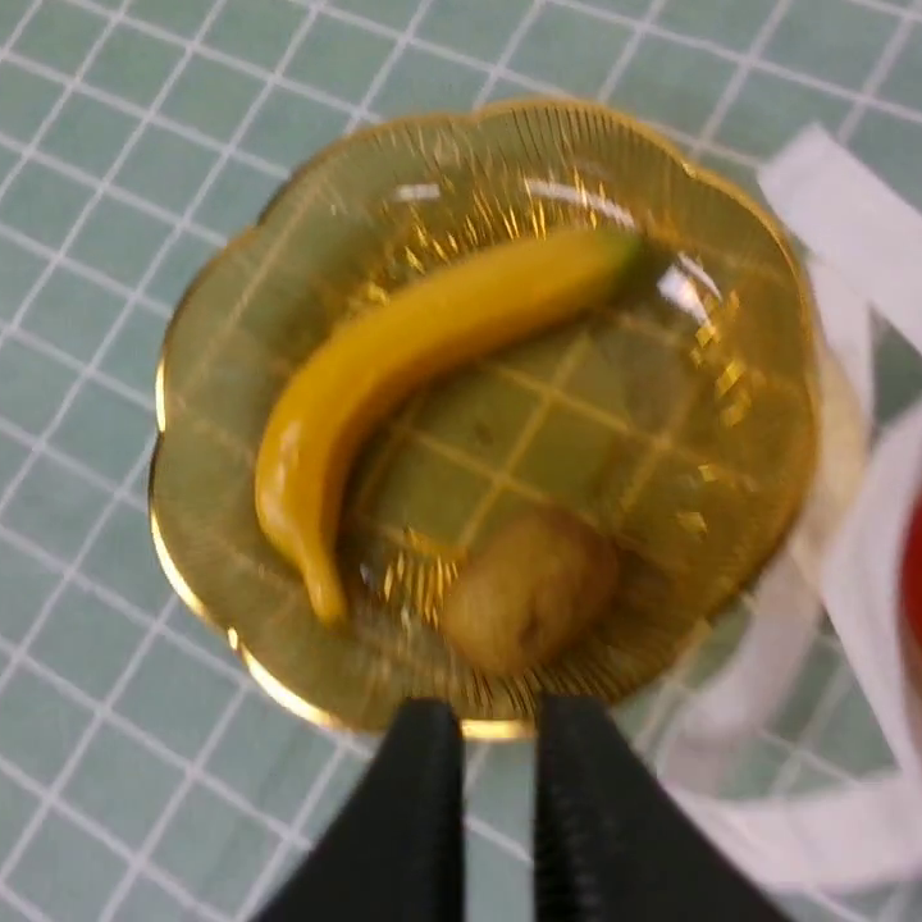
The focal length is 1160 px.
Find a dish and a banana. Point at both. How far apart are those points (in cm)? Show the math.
Dish: pixel (765, 423), depth: about 38.7 cm
Banana: pixel (405, 357), depth: about 41.0 cm
Offset across the image: about 12.3 cm
Depth offset = 41.0 - 38.7 = 2.3 cm
Straight-line distance = sqrt(offset across the image^2 + depth offset^2) = sqrt(12.3^2 + 2.3^2) = 12.5 cm
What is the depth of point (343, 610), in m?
0.392
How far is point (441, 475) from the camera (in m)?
0.420
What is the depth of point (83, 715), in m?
0.430
